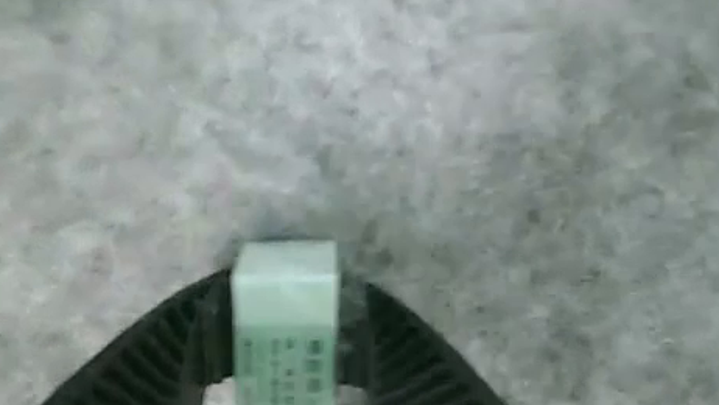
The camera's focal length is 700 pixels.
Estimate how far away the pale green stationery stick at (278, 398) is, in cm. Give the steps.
True size ≈ 1.6 cm
Edges: (235, 398), (335, 398)
Apparent size = 335 - 235 = 100 px
Depth = focal length * true size / apparent size = 700 * 1.6 / 100 = 11.2 cm
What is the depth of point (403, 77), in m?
0.115
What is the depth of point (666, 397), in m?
0.130
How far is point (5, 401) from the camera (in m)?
0.128
